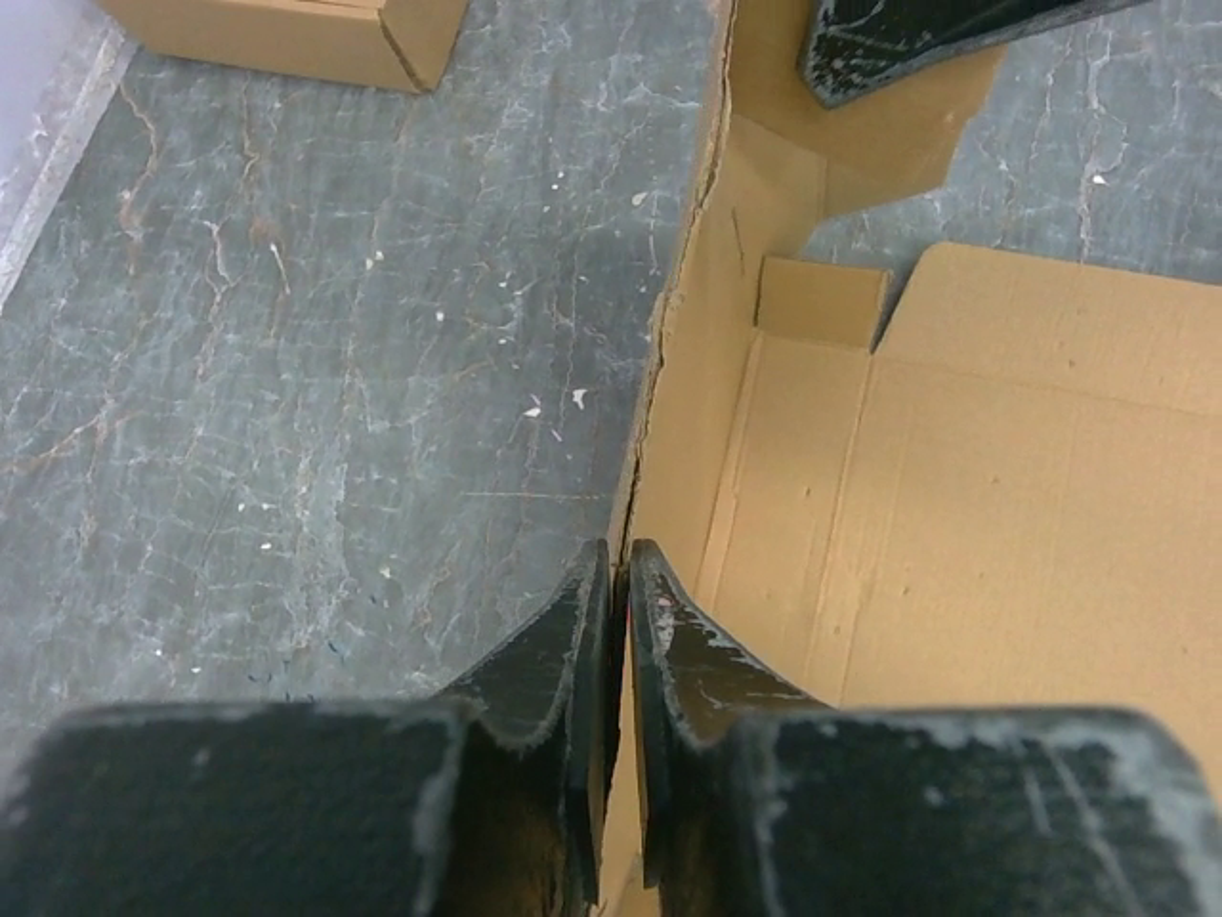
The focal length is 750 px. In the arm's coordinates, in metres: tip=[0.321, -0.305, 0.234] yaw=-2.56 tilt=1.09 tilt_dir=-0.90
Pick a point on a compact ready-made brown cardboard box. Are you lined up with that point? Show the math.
Compact ready-made brown cardboard box: pixel (965, 511)
Spot straight below the gripper: (688, 587)
Gap right in the picture: about 0.127 m
Gap up in the picture: about 0.033 m
Picture right, in the arm's axes = (cos(yaw), sin(yaw)) = (cos(-2.56), sin(-2.56)) = (-0.836, -0.549)
Picture up, in the arm's axes = (-sin(yaw), cos(yaw)) = (0.549, -0.836)
Move = gap right * picture right + gap up * picture up = 0.127 * (-0.836, -0.549) + 0.033 * (0.549, -0.836) = (-0.088, -0.097) m
New position = tip + move = (0.321, -0.305) + (-0.088, -0.097) = (0.233, -0.402) m
Length of the move = sqrt((-0.088)^2 + (-0.097)^2) = 0.131 m
Lined up (within 0.02 m)? 0.131 >= 0.02, so no
